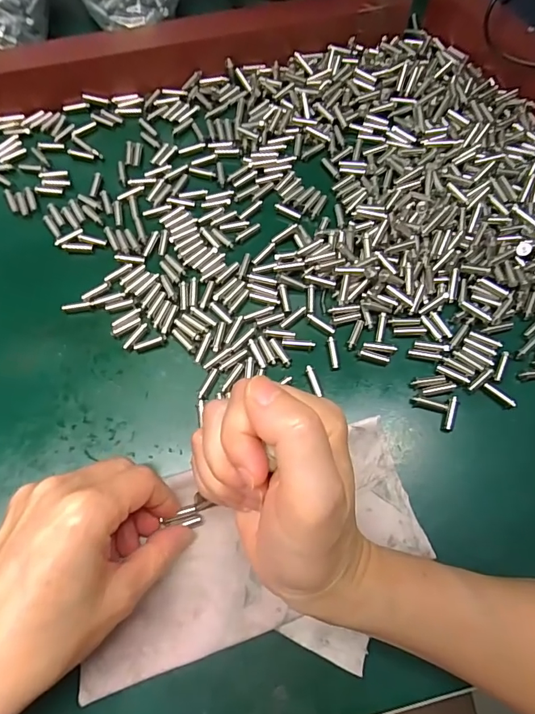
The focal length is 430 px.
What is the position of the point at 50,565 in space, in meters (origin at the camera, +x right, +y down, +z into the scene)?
(-0.084, 0.081, 0.168)

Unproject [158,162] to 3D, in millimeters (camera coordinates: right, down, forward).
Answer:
(-83, -147, 328)

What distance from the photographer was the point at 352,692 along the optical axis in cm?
21.4

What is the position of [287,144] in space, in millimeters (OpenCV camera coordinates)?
(15, -161, 329)

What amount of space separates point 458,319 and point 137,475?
21.5 cm

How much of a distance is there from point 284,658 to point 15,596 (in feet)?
0.446

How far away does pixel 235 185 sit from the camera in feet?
1.050

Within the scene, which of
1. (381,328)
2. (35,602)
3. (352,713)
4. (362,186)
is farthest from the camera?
(362,186)

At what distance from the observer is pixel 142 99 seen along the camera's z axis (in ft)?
1.138

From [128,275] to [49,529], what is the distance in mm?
174

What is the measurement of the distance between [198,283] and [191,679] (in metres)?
0.225

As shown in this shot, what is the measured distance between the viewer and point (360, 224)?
0.983 ft

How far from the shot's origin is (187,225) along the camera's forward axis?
308 mm

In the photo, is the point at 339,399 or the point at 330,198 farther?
the point at 330,198

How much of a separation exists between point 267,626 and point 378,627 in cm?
7.7

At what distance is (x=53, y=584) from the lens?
16.7 cm

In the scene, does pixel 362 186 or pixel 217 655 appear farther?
pixel 362 186

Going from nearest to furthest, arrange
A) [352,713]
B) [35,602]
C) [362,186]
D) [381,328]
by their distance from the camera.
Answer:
[35,602]
[352,713]
[381,328]
[362,186]

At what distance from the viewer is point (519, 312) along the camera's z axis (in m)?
0.280

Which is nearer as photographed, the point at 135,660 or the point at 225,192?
the point at 135,660

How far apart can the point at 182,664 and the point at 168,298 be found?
208 mm

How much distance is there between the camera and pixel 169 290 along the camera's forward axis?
29.1 cm

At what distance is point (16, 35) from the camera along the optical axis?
339 mm
